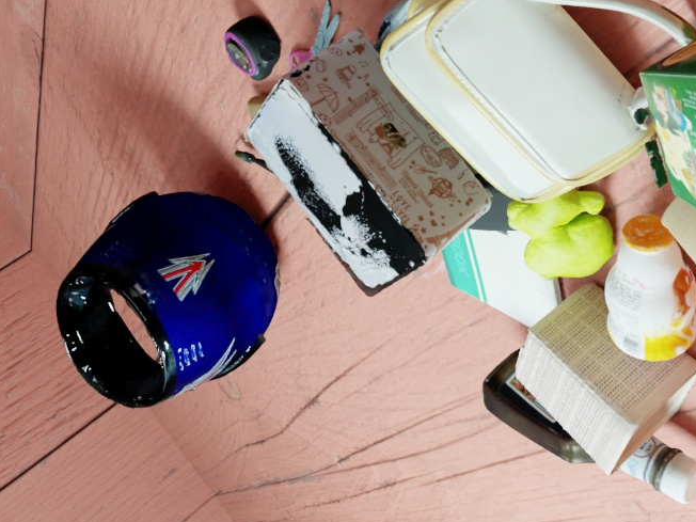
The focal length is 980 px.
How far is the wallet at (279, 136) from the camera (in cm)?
102.3
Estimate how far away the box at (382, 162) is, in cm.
83.0
